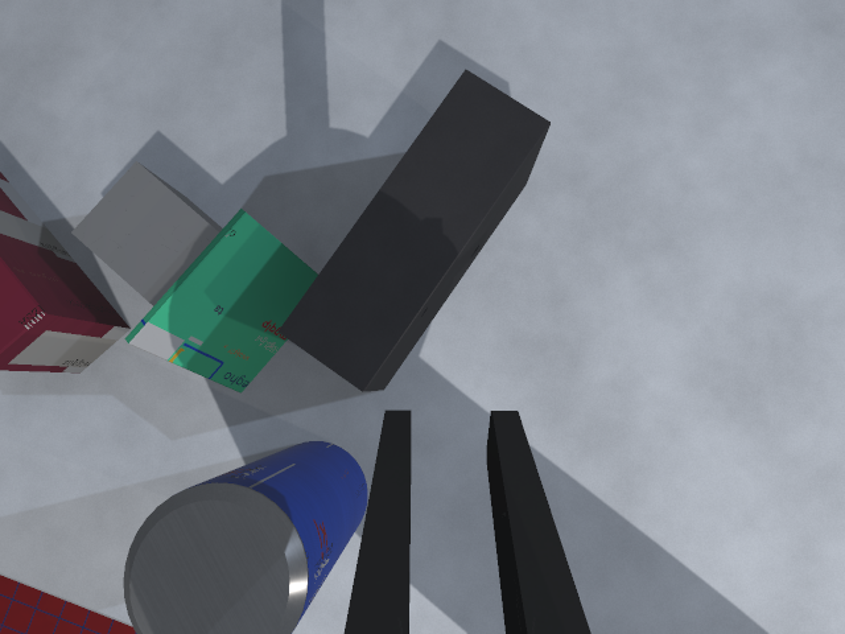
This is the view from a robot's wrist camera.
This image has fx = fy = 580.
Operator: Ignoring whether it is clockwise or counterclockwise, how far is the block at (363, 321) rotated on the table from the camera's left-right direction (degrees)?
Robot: 55
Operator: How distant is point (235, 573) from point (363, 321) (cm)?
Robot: 10.1
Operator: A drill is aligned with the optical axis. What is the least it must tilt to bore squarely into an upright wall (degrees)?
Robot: 83
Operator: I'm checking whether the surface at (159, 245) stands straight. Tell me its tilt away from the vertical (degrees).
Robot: 90
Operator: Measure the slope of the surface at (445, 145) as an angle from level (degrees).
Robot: 0
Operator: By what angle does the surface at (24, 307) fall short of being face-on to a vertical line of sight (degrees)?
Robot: 0
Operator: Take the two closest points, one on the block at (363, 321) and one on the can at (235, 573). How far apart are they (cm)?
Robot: 3.5
